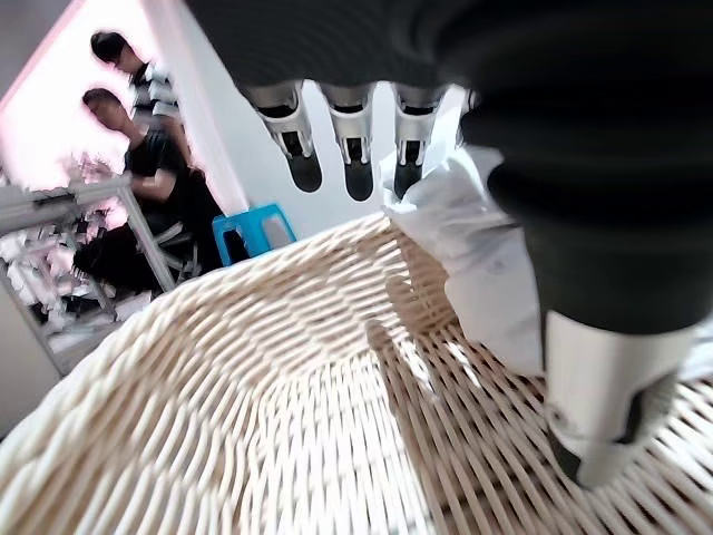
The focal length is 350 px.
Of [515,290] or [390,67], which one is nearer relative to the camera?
[390,67]

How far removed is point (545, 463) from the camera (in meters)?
0.118

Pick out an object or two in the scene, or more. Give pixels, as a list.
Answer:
- blue stool (251, 229)
- white cloth (469, 245)

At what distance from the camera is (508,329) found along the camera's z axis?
13.9cm

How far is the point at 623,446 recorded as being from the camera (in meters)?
0.068

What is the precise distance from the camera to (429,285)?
20.1 cm

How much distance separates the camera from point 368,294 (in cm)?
20.0

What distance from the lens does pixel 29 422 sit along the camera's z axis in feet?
0.338

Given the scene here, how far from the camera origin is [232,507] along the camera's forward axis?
13.3 cm

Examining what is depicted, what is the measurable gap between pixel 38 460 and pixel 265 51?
0.122 meters

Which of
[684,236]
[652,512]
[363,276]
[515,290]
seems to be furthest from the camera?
[363,276]

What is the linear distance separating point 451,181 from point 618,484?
111mm

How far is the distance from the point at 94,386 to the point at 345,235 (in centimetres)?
12.8

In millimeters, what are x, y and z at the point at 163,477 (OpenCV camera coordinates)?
(-71, 67, 124)

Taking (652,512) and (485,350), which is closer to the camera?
(652,512)

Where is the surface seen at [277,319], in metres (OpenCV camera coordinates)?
(-0.047, 0.017, 0.191)

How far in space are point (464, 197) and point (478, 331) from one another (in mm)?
57

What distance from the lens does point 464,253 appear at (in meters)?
0.137
